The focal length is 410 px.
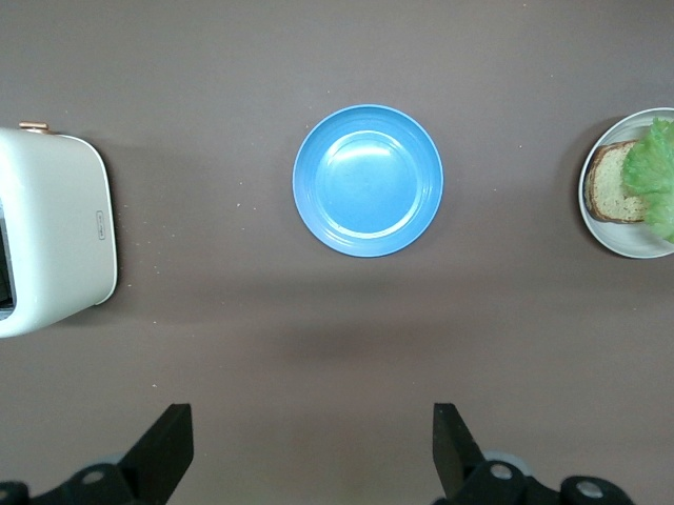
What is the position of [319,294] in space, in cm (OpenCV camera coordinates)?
(-3.0, 5.4, 59.2)

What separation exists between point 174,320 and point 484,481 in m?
0.573

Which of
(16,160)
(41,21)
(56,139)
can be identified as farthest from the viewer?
(41,21)

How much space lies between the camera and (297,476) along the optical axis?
645 mm

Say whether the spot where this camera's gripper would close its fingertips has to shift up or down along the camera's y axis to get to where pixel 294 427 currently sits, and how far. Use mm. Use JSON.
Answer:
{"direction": "down", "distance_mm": 202}

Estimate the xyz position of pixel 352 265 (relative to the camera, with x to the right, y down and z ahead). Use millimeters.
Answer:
(17, 12, 585)

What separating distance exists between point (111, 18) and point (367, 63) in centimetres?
33.8

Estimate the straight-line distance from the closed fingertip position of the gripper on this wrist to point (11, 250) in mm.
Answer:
416

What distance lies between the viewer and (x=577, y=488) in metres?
0.096

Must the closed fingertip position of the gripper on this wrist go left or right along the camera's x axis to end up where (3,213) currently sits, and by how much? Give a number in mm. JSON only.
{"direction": "left", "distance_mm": 329}

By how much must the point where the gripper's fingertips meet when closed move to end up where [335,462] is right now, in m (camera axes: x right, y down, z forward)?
(0.002, 0.262, 0.476)

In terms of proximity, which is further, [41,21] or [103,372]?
[103,372]

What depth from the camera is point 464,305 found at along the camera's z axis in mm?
595

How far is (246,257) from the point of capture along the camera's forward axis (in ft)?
1.912

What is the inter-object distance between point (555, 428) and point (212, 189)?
0.631 m

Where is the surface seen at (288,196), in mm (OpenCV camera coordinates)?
(-73, -85, 568)

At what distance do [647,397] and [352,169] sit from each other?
568mm

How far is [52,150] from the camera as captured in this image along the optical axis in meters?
0.459

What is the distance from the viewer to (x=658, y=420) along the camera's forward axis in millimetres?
628

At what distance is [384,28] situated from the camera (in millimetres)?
530

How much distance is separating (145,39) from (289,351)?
0.470 meters

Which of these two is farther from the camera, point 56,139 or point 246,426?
point 246,426

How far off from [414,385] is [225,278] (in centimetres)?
32.3

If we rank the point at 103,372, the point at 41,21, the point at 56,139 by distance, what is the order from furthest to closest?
the point at 103,372 > the point at 41,21 > the point at 56,139

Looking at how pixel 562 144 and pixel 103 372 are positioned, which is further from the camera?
pixel 103 372

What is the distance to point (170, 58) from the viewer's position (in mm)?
535

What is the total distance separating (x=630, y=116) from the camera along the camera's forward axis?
532 mm
